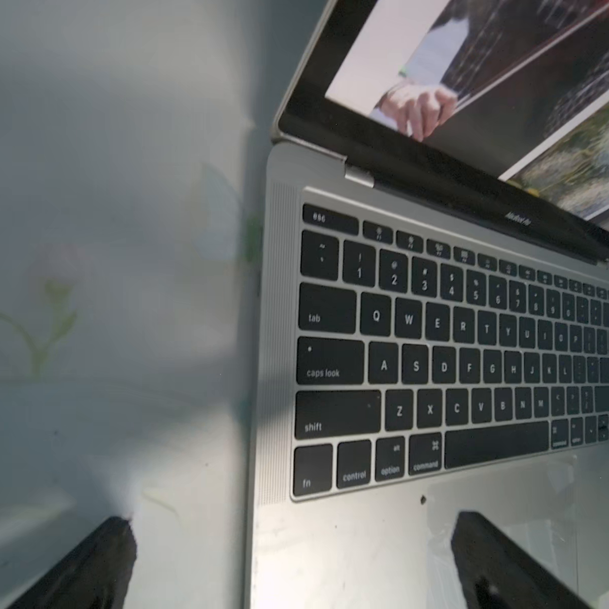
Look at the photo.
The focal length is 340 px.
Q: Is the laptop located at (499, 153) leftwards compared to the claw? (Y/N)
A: N
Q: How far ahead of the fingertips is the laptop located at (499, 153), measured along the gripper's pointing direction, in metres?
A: 0.093 m
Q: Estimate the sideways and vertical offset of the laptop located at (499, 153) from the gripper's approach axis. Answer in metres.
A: 0.085 m to the right and 0.084 m up
